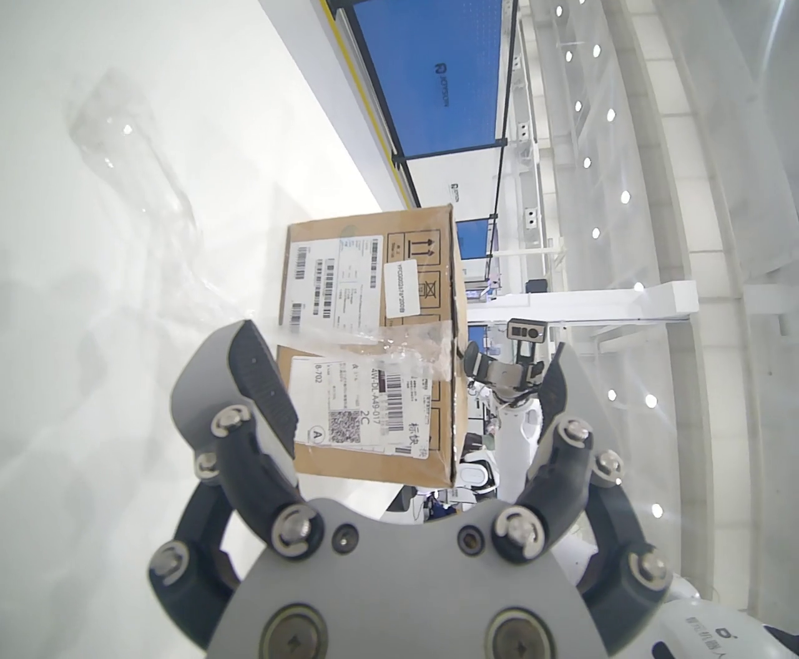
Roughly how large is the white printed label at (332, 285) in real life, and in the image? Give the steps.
Actual size: about 8.6 cm
Edges: (331, 328), (334, 238)
Size in the image = sqrt((334 - 331)^2 + (328 - 238)^2) = 90 px
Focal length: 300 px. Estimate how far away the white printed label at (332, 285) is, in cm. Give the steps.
Depth = focal length * actual size / size in the image = 300 * 8.6 / 90 = 28.7 cm
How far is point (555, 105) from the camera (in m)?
6.010
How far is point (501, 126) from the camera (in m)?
2.622
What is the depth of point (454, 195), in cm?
363.3
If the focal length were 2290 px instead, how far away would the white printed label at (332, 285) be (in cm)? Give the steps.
Depth = focal length * actual size / size in the image = 2290 * 8.6 / 90 = 218.8 cm
